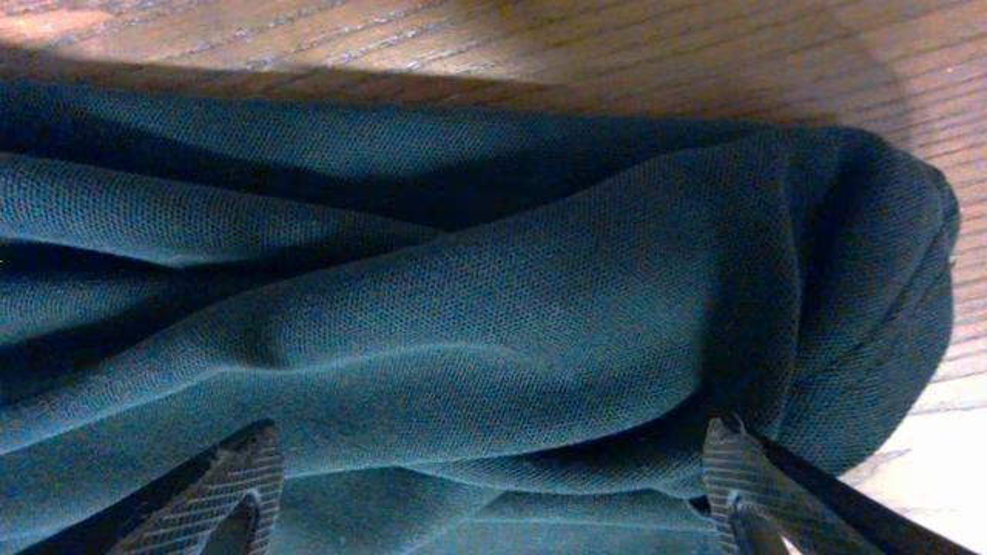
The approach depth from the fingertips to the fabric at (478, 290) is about 2 centimetres.
